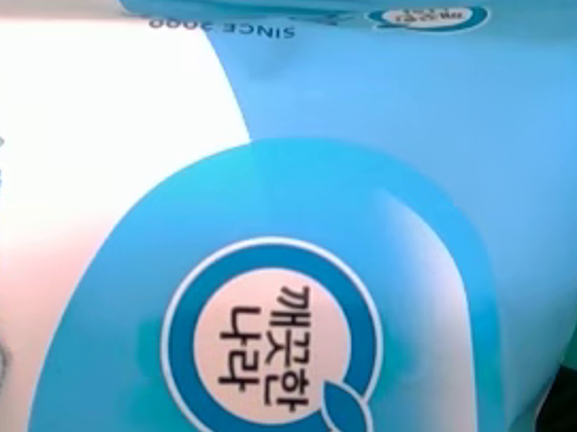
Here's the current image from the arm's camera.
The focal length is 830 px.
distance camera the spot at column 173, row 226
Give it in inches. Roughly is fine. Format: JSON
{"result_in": 3}
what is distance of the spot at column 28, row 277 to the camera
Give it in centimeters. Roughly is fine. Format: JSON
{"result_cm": 8}
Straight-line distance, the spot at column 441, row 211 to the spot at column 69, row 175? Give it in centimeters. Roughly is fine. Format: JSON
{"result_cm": 4}
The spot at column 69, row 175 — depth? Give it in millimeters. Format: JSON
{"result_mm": 83}
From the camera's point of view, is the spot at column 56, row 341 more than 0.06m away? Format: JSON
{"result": true}
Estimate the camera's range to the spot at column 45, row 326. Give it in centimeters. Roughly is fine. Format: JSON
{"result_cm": 8}
